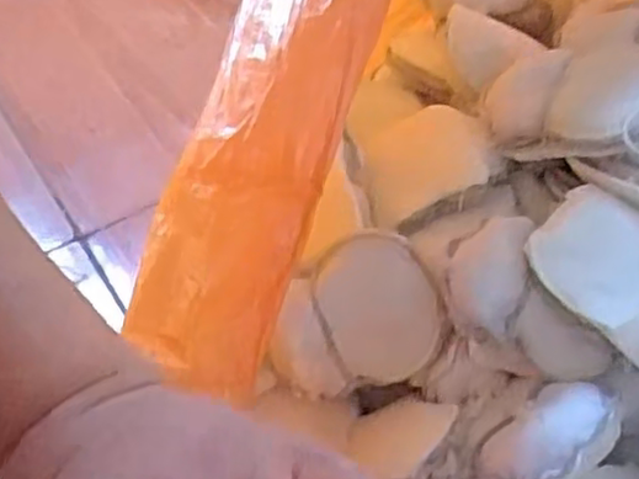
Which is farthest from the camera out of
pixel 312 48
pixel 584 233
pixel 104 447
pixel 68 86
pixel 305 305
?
pixel 68 86

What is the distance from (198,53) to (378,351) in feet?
2.618

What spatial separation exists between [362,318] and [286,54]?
0.257m

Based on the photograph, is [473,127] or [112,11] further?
[112,11]

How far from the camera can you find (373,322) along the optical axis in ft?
2.479

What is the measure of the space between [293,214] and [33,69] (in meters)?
0.810

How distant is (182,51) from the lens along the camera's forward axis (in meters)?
1.408

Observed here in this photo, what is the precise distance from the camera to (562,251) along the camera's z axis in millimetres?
697

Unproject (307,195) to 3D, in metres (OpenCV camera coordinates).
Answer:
(-0.009, -0.033, 0.624)

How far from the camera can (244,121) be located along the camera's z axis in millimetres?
610

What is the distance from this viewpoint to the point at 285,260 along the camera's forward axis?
0.621m

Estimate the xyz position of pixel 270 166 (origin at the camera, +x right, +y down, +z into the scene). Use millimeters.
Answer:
(-36, -53, 614)

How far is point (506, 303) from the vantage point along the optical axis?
2.314 ft

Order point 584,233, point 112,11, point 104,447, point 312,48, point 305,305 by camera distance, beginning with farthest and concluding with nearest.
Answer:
point 112,11 → point 305,305 → point 584,233 → point 312,48 → point 104,447

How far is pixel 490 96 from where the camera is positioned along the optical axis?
818 millimetres

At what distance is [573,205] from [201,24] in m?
0.893

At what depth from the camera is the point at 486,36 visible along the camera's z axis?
919 mm

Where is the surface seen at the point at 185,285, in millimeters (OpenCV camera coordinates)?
(-96, 33, 594)

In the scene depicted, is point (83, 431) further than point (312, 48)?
No

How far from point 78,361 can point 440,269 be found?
500 mm

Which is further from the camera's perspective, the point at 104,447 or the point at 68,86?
the point at 68,86

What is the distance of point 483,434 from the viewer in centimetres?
72.7

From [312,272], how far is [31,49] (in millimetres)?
753
